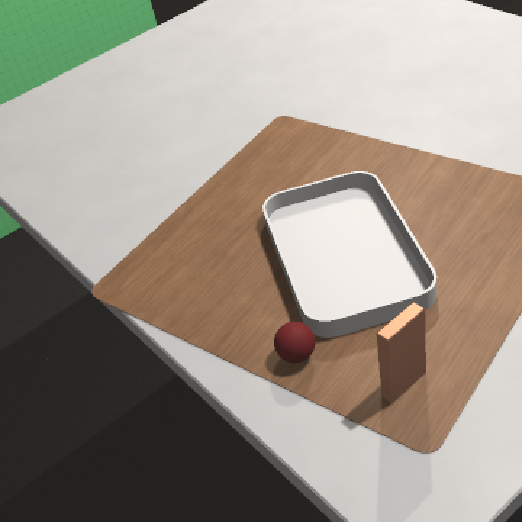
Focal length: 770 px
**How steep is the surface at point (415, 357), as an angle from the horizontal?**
90 deg

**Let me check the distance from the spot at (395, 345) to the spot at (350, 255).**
20.7 cm

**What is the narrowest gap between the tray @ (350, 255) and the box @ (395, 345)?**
6.1 cm

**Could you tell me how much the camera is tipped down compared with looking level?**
42 deg

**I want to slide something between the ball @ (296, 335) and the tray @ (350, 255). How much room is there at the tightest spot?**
1.0 cm

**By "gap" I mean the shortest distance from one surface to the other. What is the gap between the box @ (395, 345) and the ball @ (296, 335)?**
7.6 cm

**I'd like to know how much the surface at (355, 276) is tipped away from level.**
0 deg

